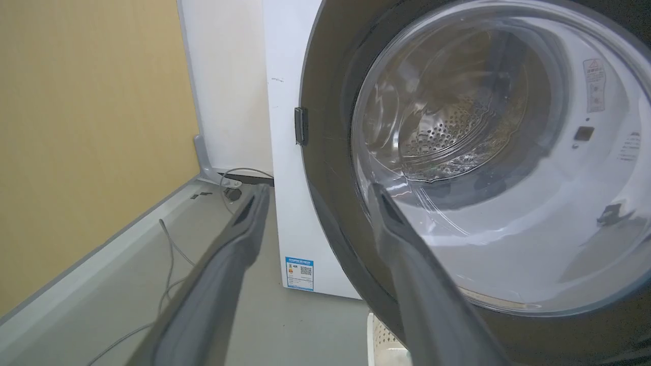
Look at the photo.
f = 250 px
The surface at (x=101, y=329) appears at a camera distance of 22 inches.
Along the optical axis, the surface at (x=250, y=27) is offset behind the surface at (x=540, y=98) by 21 inches.
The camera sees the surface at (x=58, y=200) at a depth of 23 inches.
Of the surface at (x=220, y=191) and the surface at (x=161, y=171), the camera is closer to the surface at (x=161, y=171).
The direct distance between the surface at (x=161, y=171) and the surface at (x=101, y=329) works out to 20 inches.
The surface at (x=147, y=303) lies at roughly 25 inches from the camera.
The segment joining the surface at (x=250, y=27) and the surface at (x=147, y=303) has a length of 37 inches.
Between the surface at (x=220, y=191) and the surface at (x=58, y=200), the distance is 22 inches.
